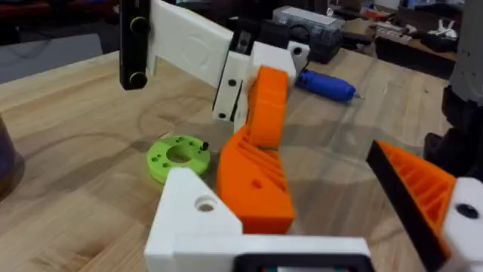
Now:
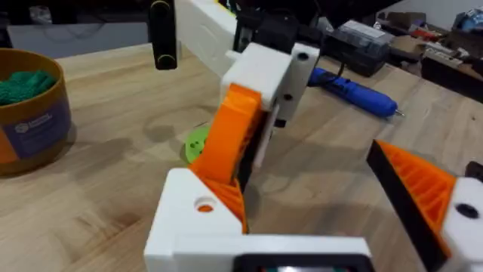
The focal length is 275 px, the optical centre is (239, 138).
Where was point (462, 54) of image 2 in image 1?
[410, 30]
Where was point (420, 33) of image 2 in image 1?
[371, 15]
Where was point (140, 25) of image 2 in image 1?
[90, 37]
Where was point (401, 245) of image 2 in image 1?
[373, 226]
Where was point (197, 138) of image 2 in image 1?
[159, 151]
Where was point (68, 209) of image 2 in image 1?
[22, 251]
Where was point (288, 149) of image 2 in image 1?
hidden
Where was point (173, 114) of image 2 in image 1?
[131, 128]
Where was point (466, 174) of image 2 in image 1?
[425, 146]
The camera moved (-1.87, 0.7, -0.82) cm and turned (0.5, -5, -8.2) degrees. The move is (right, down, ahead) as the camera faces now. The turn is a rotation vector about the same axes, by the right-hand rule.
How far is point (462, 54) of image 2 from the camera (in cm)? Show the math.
In image 1: (410, 30)
Lens distortion: small
Corrected for the turn = (410, 30) rotated by (-0.5, 5, 8.2) degrees = (459, 55)
Shift in x = 459 − 462 = -3 px, too small to triangulate
Depth ≈ 147.0 cm
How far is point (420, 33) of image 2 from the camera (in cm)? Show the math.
In image 1: (371, 15)
Lens distortion: small
Corrected for the turn = (371, 15) rotated by (-0.5, 5, 8.2) degrees = (418, 34)
Shift in x = 418 − 420 = -2 px, too small to triangulate
Depth ≈ 166.6 cm
